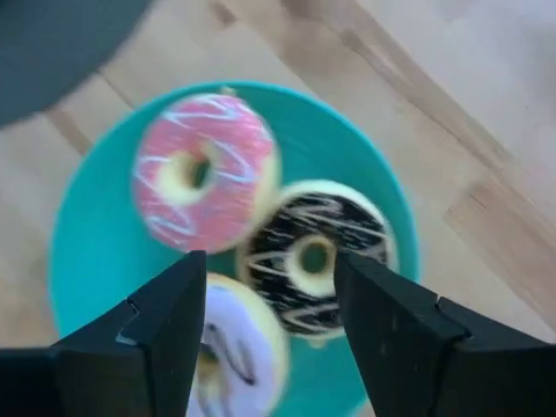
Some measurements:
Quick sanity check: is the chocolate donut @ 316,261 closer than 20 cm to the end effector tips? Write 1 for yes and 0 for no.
1
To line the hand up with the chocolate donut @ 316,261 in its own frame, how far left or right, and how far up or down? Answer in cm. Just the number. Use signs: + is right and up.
[2.8, -3.9]
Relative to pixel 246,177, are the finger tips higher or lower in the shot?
lower
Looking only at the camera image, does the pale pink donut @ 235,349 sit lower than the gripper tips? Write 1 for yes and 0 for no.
1
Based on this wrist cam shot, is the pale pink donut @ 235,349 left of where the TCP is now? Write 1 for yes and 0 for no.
1
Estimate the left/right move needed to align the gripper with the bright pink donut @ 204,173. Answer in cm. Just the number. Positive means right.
-3.0
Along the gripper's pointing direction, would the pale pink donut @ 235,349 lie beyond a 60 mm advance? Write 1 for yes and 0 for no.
0
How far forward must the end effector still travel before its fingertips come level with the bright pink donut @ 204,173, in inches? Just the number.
3.7
